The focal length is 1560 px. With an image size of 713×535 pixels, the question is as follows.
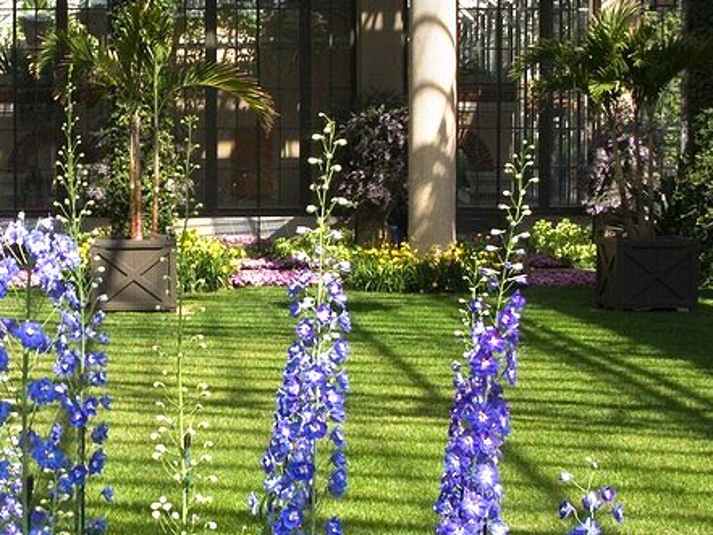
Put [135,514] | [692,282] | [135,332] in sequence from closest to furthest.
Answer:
[135,514] < [135,332] < [692,282]

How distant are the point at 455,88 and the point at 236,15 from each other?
11.8 ft

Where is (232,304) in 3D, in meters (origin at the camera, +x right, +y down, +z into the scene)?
(-1.02, 0.31, 12.82)

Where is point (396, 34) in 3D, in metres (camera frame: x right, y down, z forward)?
(0.45, -2.69, 18.29)

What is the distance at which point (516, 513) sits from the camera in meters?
5.80

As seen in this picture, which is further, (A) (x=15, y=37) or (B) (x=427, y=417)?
(A) (x=15, y=37)

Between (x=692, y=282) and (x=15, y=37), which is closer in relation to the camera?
(x=692, y=282)

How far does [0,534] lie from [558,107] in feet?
56.3

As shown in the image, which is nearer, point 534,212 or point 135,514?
point 135,514

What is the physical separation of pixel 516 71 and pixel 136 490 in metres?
11.4

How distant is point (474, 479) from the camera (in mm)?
2410

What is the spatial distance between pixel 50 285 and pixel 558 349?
319 inches

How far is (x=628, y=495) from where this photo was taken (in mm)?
6214

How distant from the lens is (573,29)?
19.2m

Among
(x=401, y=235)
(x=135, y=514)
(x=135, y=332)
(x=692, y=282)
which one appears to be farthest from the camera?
(x=401, y=235)

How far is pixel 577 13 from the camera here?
19.2 metres

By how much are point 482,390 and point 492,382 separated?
0.04 meters

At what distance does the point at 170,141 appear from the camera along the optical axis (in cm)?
1369

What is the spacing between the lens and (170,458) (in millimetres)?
2897

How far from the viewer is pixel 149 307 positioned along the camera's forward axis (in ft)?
39.4

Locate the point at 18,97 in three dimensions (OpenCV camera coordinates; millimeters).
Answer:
(-3924, -1982, 17902)

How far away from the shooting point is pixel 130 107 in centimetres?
1240

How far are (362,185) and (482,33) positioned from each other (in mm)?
3287
